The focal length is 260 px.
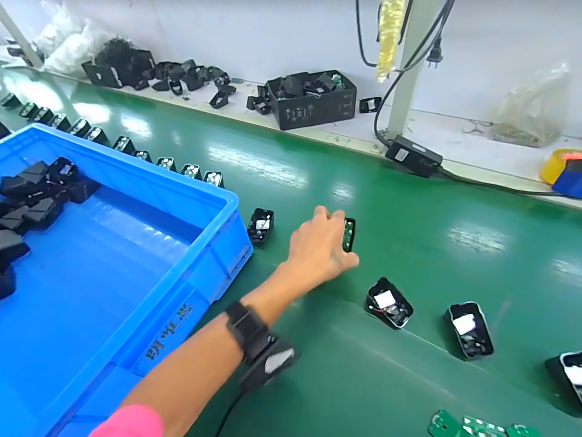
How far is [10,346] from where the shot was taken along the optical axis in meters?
0.456

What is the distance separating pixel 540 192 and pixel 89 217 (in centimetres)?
99.4

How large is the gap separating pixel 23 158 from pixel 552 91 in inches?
49.13

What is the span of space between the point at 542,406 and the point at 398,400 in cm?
16.2

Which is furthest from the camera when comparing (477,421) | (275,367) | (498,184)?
(498,184)

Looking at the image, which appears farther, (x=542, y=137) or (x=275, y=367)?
(x=542, y=137)

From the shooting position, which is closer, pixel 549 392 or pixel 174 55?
pixel 549 392

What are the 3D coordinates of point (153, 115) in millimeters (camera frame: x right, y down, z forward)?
(-861, -646, 1641)

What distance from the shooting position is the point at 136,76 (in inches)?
46.85

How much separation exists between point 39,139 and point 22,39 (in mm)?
1429

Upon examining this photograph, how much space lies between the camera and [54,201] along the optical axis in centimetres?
61.9

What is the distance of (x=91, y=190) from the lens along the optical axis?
66.1 cm

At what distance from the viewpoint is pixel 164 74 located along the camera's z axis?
1.209 metres

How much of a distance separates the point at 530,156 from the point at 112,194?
103.5 centimetres

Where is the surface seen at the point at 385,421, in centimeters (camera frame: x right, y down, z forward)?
(12.4, 26.6, 34.5)

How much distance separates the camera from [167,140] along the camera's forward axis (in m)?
1.809

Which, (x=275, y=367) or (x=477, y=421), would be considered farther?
(x=477, y=421)

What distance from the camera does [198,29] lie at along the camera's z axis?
44.41 inches

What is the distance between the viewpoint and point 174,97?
1.057 m

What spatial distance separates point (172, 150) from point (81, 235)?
1.428 m

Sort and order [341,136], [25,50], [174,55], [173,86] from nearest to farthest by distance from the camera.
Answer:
[341,136]
[173,86]
[174,55]
[25,50]

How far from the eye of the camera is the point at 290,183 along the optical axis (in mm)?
651

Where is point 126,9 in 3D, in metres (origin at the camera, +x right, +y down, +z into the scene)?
(-0.791, -1.008, 1.266)
